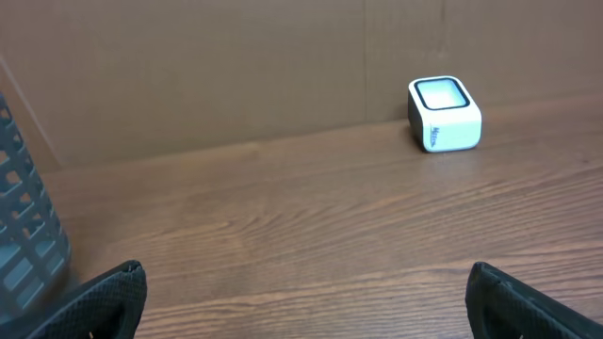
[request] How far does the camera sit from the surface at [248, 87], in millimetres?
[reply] Maybe 586 mm.
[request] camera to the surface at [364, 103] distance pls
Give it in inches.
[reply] Roughly 24.2 in.
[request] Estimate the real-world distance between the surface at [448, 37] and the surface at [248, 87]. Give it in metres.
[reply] Close to 0.386 m.
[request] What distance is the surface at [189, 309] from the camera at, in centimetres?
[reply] About 29.0 cm.
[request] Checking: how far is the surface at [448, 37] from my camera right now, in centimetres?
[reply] I'd estimate 56.5 cm.
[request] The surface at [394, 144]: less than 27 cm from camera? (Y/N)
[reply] N
